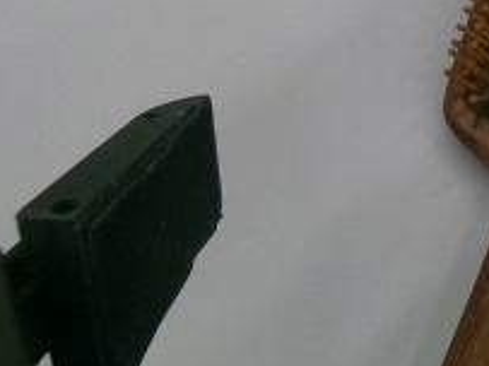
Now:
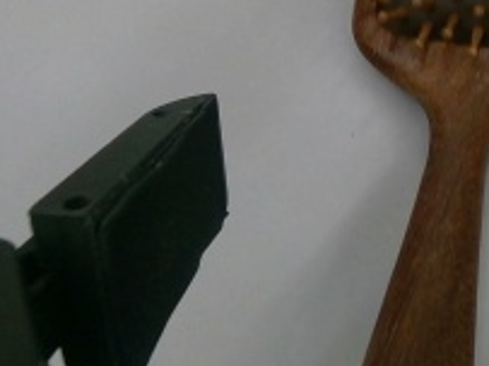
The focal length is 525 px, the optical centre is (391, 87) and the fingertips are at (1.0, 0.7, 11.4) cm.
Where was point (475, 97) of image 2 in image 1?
out of view
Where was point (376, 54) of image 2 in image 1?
[462, 129]
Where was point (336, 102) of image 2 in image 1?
[423, 167]
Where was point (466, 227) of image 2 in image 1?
out of view
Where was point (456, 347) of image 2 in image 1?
out of view
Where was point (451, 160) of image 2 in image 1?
out of view
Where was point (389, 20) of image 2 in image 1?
[476, 102]
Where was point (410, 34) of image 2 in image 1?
out of view
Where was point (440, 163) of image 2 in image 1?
out of view
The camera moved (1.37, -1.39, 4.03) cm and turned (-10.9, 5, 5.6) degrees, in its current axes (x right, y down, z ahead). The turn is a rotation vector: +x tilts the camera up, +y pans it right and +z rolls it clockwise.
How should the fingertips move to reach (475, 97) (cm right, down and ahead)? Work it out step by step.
In image 1: out of view, so can't triangulate
Depth ≈ 15.4 cm
Right of the camera = (x - centre x) * depth / focal length = (475 - 391) * 15.4 / 525 = 2.5 cm
Down from the camera = (y - centre y) * depth / focal length = (97 - 87) * 15.4 / 525 = 0.3 cm
Offset = (right, down, depth) - fingertips = (2.5, 0.3, 15.4) - (1.0, 0.7, 11.4) = (1.5, -0.4, 4.0) cm
Is that point where the fingertips would close? no
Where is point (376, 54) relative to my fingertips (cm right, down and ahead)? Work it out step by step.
In image 1: (462, 129)
Lens distortion: small
Without the rotation = (462, 129) rotated by (10.9, -5, -5.6) degrees = (415, 24)
Disparity in x = 415 - 376 = 39 px
Pixels from centre = 415 - 391 = 24 px
Depth = (focal length * move right - pixels from centre * move ahead) / disparity = (525 * 1.37 - 24 * 4.03) / 39 = (719.25 - 96.72) / 39 = 622.53 / 39 = 16.0 cm
Right of the camera = (x - centre x) * depth / focal length = (376 - 391) * 16.0 / 525 = -0.5 cm
Down from the camera = (y - centre y) * depth / focal length = (54 - 87) * 16.0 / 525 = -1.0 cm
Offset = (right, down, depth) - fingertips = (-0.5, -1.0, 16.0) - (1.0, 0.7, 11.4) = (-1.5, -1.7, 4.6) cm
Is that point where the fingertips would close? no
